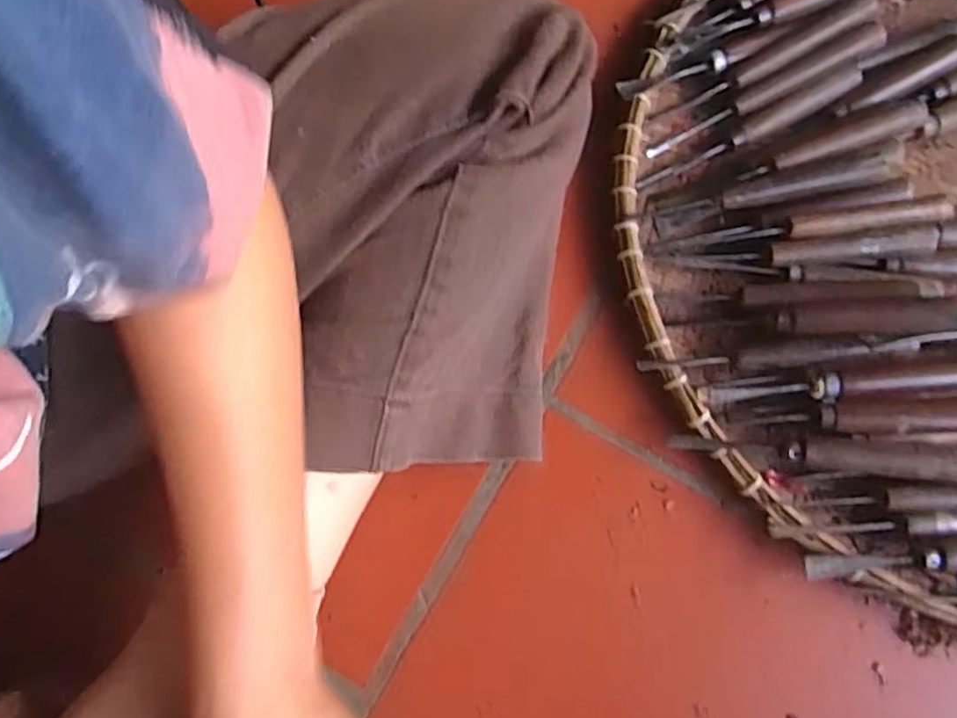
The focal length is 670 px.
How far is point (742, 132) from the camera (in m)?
0.463
